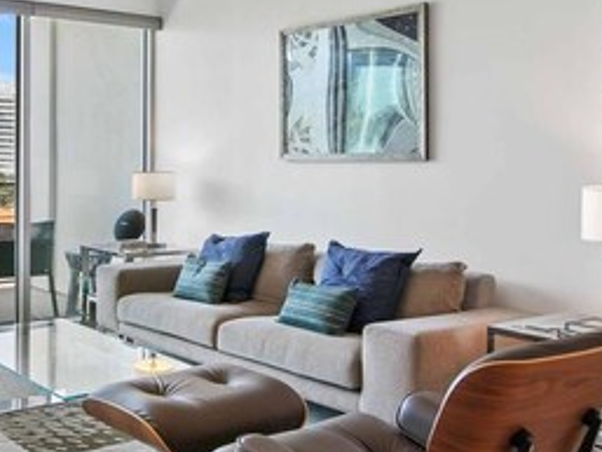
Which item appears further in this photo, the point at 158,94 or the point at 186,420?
the point at 158,94

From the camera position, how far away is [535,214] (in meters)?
4.25

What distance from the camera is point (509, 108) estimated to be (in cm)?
433

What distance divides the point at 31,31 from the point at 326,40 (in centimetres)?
234

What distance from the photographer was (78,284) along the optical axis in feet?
20.7

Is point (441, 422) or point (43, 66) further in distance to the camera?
point (43, 66)

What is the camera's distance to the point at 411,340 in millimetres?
3589

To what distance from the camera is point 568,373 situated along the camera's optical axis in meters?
2.07

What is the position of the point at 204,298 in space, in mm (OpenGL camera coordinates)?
(-595, -440, -4879)

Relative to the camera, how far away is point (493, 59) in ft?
14.4

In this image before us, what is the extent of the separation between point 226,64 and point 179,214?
129 centimetres

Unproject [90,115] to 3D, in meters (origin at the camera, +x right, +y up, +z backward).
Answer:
(-1.75, 0.91, -6.41)

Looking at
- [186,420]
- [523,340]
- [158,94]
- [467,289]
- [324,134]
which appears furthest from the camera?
[158,94]

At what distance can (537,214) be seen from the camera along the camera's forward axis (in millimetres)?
4236

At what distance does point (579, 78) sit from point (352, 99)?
4.66 feet

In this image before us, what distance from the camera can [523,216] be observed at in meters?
4.30

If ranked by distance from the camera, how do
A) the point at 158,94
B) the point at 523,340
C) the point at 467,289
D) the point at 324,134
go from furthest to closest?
1. the point at 158,94
2. the point at 324,134
3. the point at 467,289
4. the point at 523,340

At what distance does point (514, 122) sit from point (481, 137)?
0.66 ft

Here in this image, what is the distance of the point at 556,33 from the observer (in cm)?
412

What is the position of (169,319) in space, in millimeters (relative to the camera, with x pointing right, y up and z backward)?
(-797, -563, -4793)

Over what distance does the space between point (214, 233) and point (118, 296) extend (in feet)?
3.74

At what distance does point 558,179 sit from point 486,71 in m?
0.70
